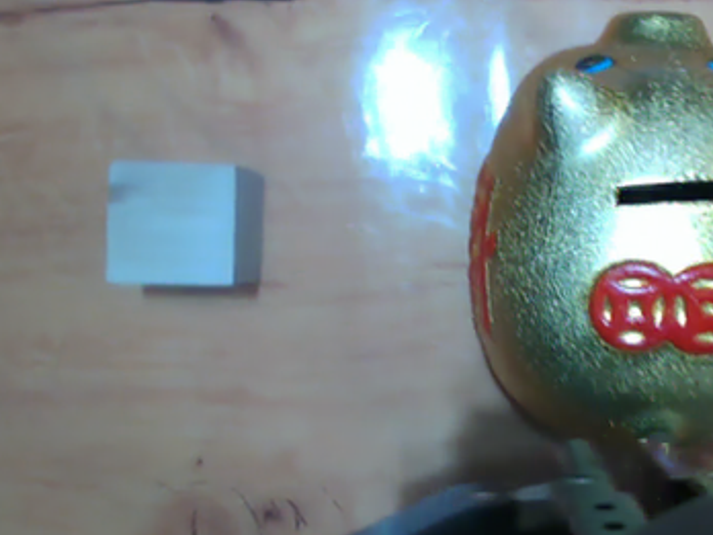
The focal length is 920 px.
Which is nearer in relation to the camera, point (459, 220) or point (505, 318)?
point (505, 318)

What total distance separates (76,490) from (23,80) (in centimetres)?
18.6

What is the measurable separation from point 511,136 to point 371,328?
0.127 metres

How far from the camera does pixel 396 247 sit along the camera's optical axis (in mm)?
418

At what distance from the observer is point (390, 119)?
1.365 ft

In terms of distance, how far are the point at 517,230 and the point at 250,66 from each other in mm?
171

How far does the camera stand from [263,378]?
427 millimetres

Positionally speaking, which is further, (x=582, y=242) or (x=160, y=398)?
(x=160, y=398)

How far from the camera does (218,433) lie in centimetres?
43.0

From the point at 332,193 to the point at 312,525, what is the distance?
5.91 inches

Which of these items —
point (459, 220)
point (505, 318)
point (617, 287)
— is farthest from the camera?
point (459, 220)

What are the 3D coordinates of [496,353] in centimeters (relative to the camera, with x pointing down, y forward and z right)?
(3.1, 33.4, 5.1)

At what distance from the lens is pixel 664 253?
11.16 inches

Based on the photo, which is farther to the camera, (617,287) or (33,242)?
(33,242)

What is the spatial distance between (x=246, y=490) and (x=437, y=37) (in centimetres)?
22.1

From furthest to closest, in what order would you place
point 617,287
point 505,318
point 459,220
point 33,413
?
1. point 33,413
2. point 459,220
3. point 505,318
4. point 617,287

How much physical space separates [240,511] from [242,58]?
0.670 feet

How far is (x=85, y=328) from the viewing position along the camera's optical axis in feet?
1.432

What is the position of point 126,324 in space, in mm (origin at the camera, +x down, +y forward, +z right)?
(26, 434, -103)

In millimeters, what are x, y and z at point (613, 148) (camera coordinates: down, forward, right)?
(-39, 293, 83)

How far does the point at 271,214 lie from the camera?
42.5 centimetres

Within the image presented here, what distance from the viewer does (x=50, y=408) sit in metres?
0.440

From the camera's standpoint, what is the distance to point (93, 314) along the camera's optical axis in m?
0.436
